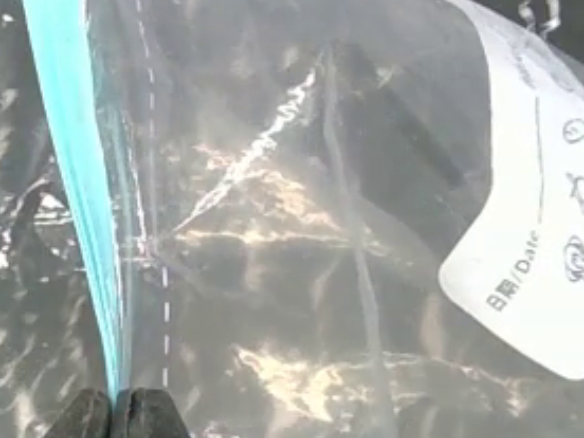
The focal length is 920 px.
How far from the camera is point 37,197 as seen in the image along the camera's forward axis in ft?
1.19

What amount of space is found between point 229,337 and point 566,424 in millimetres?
125

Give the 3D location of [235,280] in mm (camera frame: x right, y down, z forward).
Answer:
(-22, 23, 348)

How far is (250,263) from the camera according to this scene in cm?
35.0

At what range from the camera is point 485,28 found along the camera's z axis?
0.38 meters

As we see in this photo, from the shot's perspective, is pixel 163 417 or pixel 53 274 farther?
pixel 53 274

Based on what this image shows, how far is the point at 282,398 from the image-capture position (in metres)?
0.34

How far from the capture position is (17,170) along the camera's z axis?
364mm

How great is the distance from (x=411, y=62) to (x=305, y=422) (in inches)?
5.72

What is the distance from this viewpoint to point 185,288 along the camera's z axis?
0.34m

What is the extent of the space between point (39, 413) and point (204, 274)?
0.08 meters

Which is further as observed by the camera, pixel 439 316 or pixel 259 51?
pixel 259 51

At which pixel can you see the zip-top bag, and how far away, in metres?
(367, 314), 0.349 metres

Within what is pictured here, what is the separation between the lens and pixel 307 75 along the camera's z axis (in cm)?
37.2

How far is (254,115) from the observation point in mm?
368

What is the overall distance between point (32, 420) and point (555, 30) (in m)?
0.25

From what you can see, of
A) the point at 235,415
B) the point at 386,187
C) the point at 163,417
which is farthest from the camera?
the point at 386,187

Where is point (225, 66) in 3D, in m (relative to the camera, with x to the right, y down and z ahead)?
(-0.028, -0.060, 0.373)
